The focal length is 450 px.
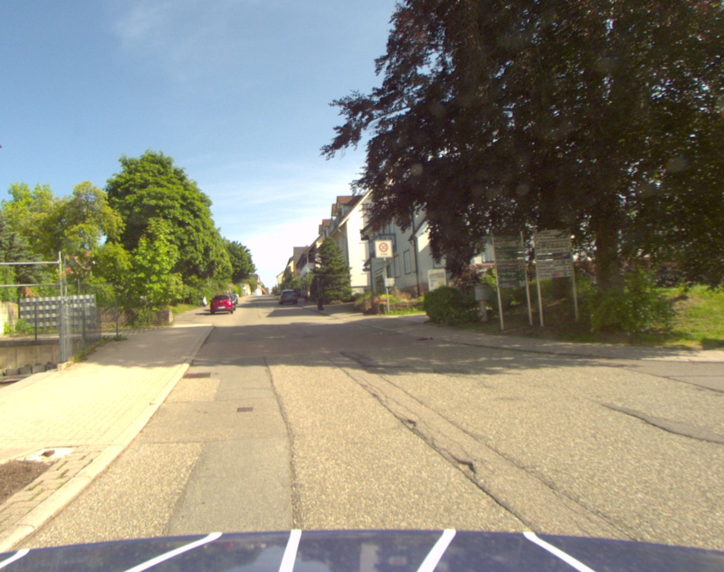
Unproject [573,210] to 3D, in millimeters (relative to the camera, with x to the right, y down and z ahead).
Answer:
(4402, -1597, 10677)

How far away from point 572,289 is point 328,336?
319 inches

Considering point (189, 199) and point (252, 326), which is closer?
point (252, 326)

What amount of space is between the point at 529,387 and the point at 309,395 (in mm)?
3516

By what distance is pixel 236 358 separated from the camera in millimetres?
11151

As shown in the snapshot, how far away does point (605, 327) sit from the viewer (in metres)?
12.4

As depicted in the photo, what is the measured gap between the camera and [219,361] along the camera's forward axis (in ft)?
35.3

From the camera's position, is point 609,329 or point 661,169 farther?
point 609,329

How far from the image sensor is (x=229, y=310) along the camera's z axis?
106ft

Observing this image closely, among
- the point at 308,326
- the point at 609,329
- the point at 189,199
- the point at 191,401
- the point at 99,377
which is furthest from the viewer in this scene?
the point at 189,199

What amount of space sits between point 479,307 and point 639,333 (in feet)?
15.4

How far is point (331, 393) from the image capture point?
726 cm

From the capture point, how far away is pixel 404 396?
7082 millimetres

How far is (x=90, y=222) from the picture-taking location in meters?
22.0

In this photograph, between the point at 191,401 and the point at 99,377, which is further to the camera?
the point at 99,377

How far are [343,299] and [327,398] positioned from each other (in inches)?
1381

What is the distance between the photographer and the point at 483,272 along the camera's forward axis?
26766mm

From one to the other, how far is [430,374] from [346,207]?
38798 mm

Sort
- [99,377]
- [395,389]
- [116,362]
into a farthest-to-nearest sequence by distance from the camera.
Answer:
[116,362], [99,377], [395,389]

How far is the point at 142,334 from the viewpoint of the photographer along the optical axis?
56.5ft

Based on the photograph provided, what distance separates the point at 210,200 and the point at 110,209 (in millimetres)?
9661

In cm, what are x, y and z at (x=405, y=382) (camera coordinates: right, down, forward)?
(69, 169, 805)

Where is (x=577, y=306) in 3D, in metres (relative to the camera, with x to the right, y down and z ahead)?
(5.79, 0.60, 13.62)
